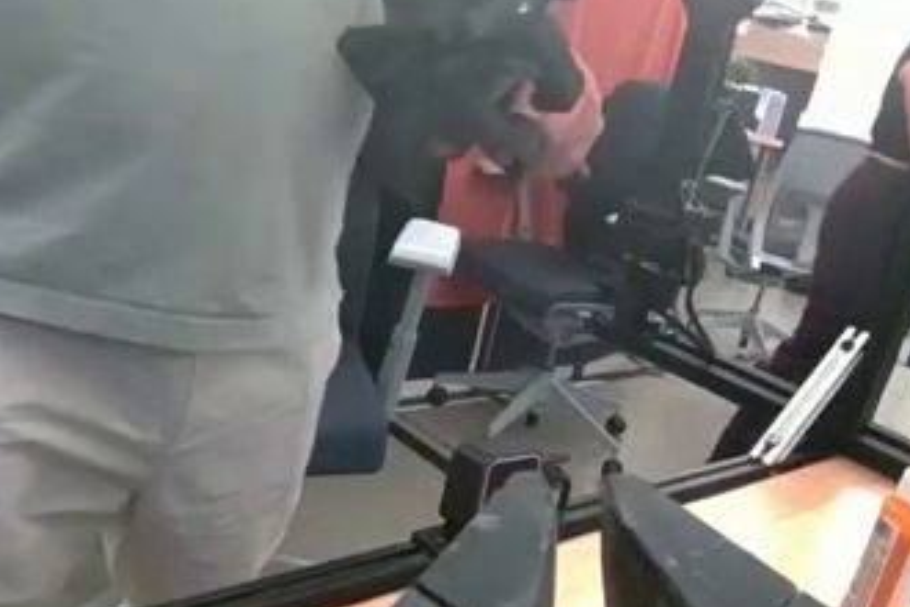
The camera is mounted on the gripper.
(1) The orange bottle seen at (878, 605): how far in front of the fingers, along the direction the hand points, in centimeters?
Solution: 29.3 centimeters.
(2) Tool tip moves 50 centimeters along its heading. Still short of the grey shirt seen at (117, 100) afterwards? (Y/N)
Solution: N.
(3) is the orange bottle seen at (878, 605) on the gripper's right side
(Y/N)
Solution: Y.
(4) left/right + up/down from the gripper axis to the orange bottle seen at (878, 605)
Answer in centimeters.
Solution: 18.9 centimeters right and 20.7 centimeters down.
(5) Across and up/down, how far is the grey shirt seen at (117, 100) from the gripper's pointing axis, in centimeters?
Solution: 19.0 centimeters left and 3.6 centimeters up.
